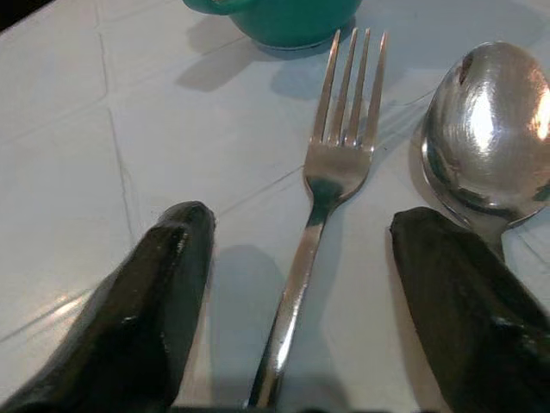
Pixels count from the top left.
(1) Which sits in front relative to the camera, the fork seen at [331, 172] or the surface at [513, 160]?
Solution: the surface at [513, 160]
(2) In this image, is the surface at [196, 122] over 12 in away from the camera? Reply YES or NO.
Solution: NO
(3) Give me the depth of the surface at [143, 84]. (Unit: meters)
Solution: about 0.178 m
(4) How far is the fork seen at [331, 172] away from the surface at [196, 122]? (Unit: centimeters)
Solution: about 6.9 cm
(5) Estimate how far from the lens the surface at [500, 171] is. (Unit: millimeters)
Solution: about 99 mm
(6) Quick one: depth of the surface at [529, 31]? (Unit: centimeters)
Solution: about 15.3 cm
